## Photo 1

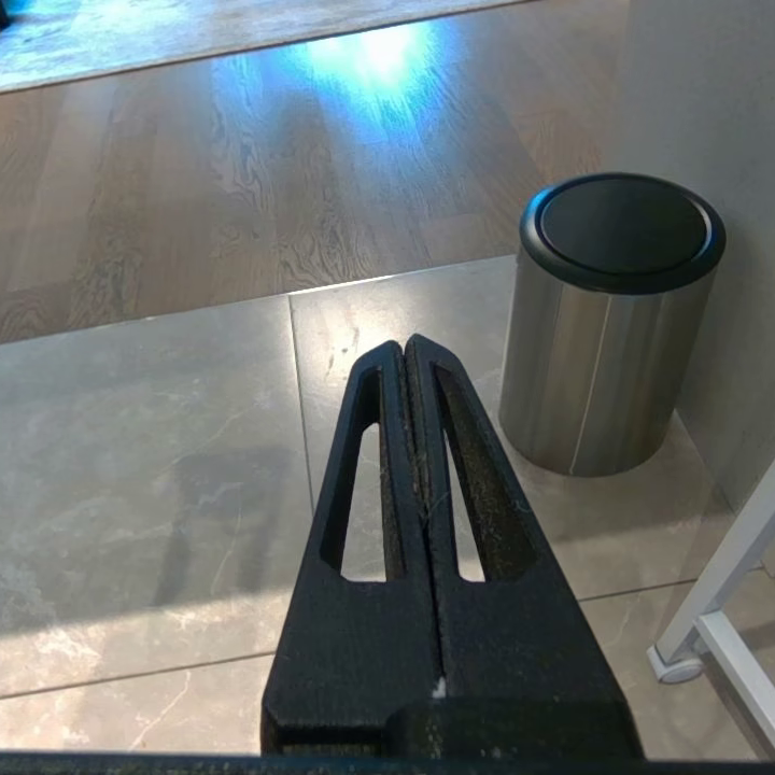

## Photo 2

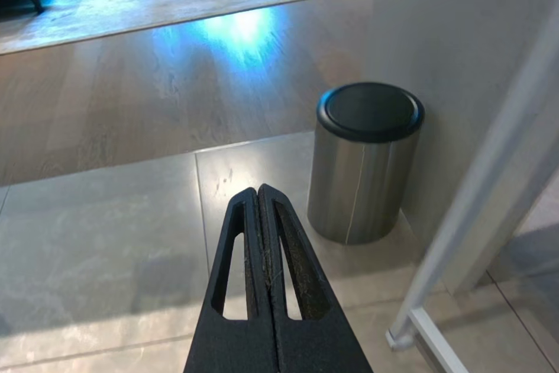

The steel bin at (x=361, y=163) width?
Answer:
197 millimeters
